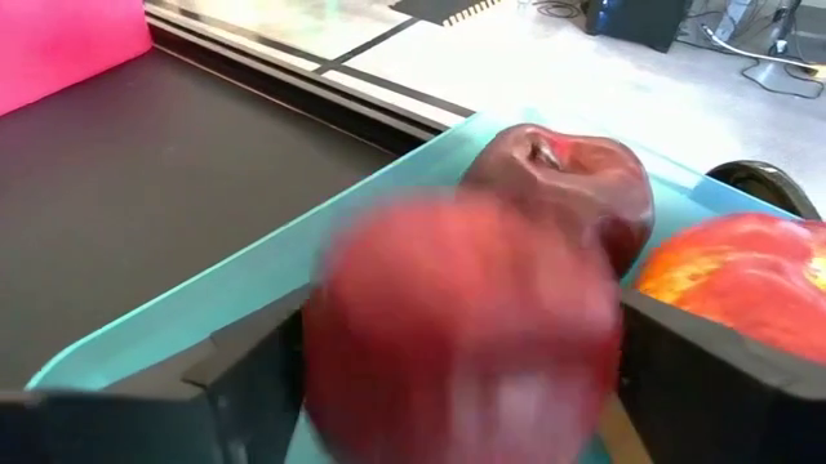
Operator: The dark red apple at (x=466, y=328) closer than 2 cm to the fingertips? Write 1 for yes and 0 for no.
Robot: 0
